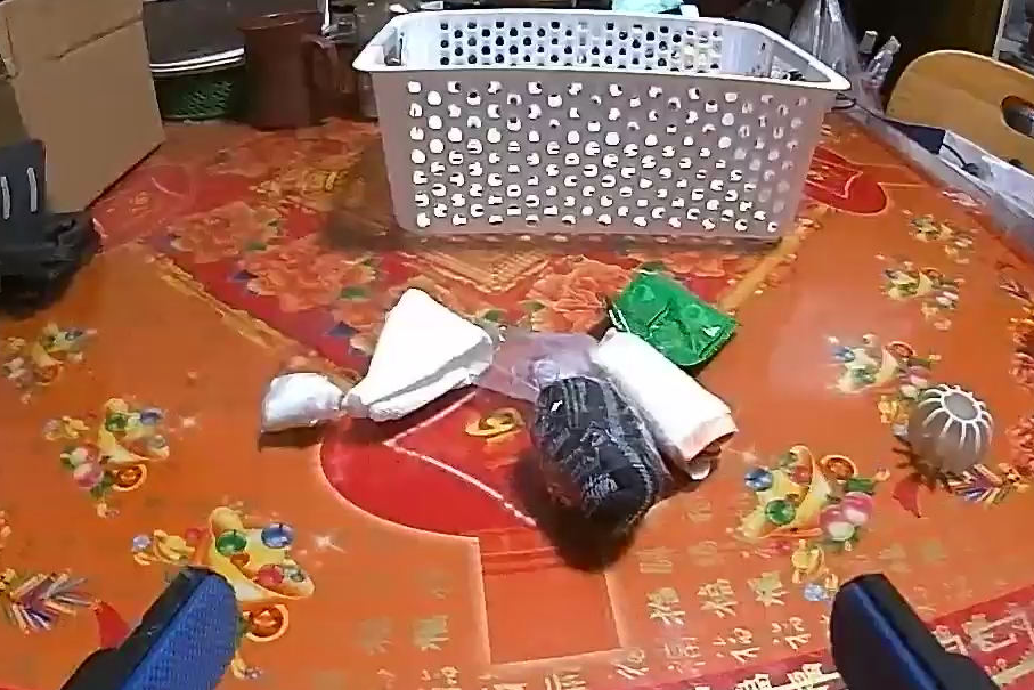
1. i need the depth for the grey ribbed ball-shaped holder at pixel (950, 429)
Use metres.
0.276
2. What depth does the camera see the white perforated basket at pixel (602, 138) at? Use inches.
15.4
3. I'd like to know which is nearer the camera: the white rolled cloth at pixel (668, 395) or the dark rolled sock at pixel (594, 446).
dark rolled sock
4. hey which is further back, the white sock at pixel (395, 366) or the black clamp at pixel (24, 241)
black clamp
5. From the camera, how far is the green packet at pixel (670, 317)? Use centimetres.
37.1
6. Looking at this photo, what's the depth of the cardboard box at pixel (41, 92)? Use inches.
16.5
